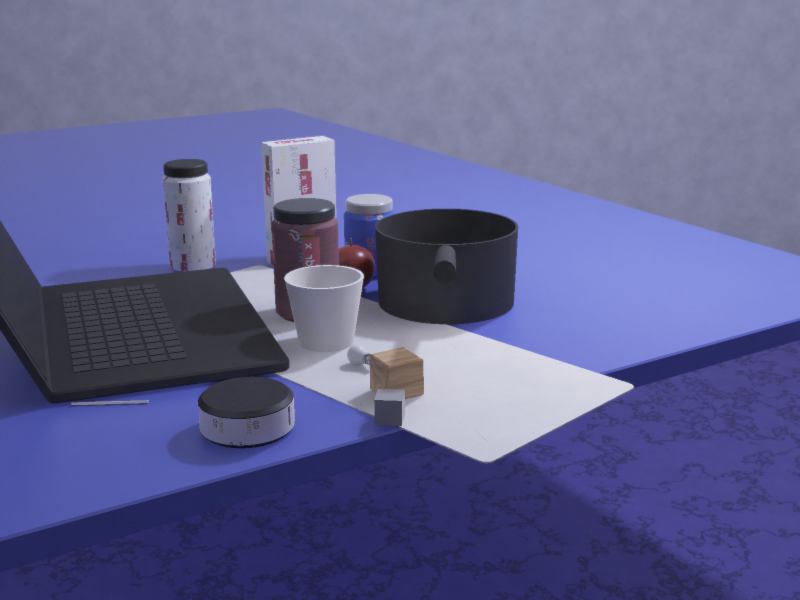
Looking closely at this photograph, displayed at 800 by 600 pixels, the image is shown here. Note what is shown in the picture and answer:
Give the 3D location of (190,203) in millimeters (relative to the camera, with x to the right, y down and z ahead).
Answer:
(-271, -125, 1365)

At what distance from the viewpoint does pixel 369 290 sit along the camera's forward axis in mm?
1330

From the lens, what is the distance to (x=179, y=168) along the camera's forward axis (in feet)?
4.435

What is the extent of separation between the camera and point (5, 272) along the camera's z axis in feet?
3.630

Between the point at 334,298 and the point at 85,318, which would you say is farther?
the point at 85,318

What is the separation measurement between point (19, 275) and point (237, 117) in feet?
5.022

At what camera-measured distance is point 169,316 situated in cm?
120.4

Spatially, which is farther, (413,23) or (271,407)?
(413,23)

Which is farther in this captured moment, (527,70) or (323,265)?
(527,70)

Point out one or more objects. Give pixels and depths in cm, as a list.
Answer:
- block (389, 407): 94.9 cm
- jar (189, 215): 137.0 cm

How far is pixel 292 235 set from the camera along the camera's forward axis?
46.30 inches

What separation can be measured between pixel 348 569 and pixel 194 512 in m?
1.015

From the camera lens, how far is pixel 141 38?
131.24 inches

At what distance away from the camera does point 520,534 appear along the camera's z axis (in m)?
1.935

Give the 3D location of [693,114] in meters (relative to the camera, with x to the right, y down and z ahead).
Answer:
(0.958, -0.606, 3.445)

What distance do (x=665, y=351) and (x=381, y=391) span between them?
1.118ft

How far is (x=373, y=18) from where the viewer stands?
10.918ft

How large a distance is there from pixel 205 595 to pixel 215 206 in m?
0.650
